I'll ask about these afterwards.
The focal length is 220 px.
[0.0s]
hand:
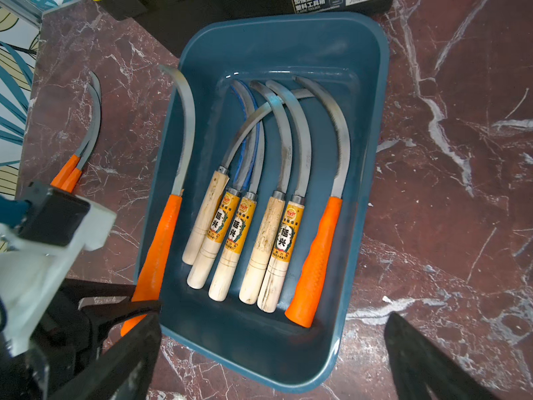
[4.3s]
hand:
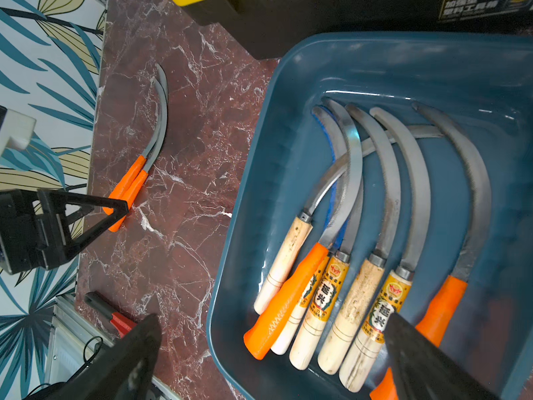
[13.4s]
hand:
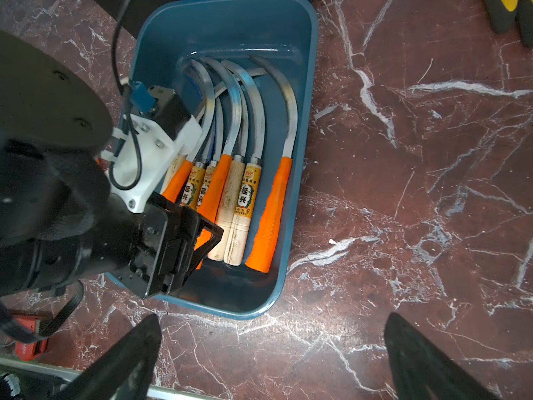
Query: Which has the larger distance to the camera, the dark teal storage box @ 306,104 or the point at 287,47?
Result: point at 287,47
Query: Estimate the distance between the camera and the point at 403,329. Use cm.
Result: 8.4
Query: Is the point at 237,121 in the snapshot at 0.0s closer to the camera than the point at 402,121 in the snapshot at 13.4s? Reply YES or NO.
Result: NO.
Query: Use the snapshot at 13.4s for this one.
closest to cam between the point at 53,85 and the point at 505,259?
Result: point at 53,85
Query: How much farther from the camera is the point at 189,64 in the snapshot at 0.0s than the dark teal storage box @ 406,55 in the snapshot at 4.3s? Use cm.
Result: 11.0
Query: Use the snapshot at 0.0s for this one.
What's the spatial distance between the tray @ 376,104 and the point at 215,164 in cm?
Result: 22.5
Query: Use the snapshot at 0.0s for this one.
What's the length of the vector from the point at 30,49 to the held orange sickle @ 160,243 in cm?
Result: 74.6
